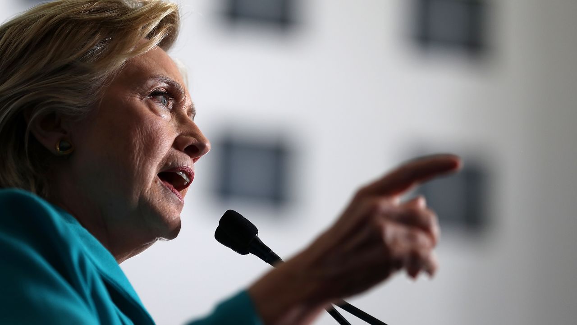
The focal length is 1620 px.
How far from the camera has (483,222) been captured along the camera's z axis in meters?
18.7

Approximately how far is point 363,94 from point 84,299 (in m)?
16.3

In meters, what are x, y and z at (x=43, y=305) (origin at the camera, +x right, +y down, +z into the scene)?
(-0.33, 0.19, 2.17)

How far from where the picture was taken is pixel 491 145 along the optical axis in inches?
747

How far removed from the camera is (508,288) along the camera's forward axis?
746 inches

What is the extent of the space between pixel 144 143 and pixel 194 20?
14.4 m

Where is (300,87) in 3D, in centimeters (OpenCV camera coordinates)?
(14, -84, 1811)

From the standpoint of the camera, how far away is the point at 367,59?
18.6 m

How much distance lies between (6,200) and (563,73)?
17461mm

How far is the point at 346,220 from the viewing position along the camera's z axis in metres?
1.87

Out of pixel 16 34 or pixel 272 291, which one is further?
pixel 16 34

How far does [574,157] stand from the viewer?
63.9ft

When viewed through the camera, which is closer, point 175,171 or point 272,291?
point 272,291

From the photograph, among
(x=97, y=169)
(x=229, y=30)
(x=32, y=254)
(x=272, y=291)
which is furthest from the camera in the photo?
(x=229, y=30)

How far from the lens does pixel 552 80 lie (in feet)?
63.8

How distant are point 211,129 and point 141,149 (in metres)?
14.3

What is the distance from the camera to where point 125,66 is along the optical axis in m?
3.19

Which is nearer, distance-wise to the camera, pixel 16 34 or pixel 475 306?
pixel 16 34

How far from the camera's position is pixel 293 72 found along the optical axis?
59.3 feet

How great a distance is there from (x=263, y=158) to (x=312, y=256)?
1552 centimetres

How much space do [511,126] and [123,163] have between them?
16554 millimetres

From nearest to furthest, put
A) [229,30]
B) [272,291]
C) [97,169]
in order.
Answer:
[272,291] < [97,169] < [229,30]

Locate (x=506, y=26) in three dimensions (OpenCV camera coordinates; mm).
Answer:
(2570, -1603, 19203)
